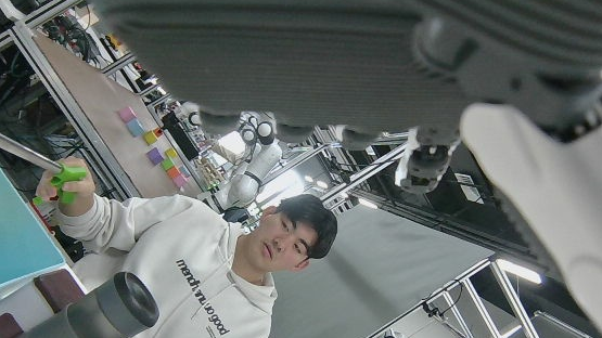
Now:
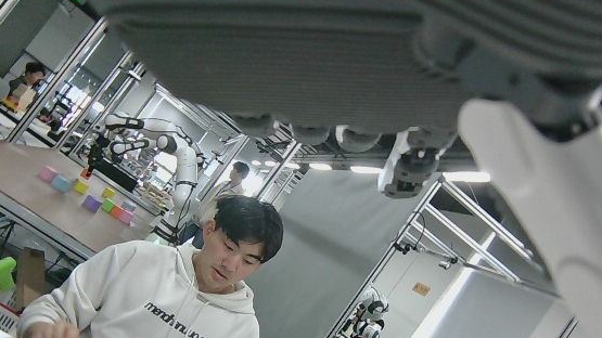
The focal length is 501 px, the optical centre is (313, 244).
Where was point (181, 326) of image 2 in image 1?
[202, 296]
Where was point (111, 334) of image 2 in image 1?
hidden
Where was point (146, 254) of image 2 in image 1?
[201, 214]
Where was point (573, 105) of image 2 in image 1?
on the gripper
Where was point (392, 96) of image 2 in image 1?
on the gripper
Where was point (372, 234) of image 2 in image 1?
[403, 286]
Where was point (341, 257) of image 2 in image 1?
[364, 295]
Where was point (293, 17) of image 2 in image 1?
on the gripper
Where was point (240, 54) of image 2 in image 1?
on the gripper
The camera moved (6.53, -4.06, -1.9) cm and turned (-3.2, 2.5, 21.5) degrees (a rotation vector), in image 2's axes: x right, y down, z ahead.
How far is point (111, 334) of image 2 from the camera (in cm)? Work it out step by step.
In image 1: hidden, so can't triangulate
Depth by eye ≈ 123.5 cm
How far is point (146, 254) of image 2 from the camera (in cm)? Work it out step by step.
In image 1: (201, 214)
Lens distortion: small
Corrected for the turn = (201, 214) rotated by (3.2, -2.5, -21.5) degrees = (169, 234)
Parallax in x = 169 - 146 = 23 px
Pixels from centre = 169 - 313 = -144 px
Depth = (focal length · move right - pixels from centre · move ahead) / parallax = (501 · 6.53 - (-144) · (-1.9)) / 23 = (3271.53 - 273.6) / 23 = 2997.93 / 23 = 130.3 cm
